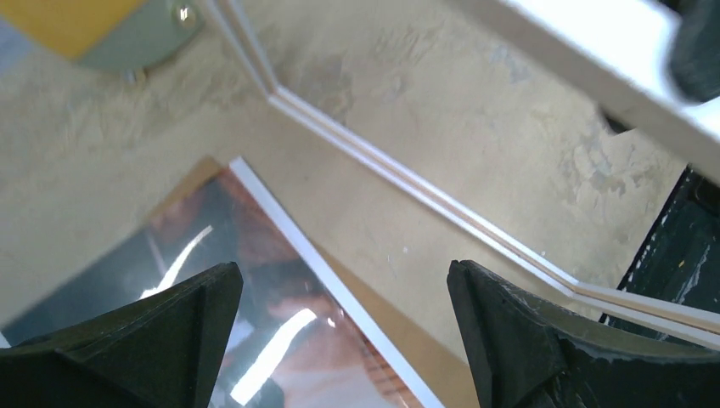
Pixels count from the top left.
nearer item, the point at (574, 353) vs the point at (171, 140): point at (574, 353)
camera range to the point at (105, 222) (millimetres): 379
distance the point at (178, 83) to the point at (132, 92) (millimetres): 51
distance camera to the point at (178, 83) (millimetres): 413
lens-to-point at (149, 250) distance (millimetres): 377
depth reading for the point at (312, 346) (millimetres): 379
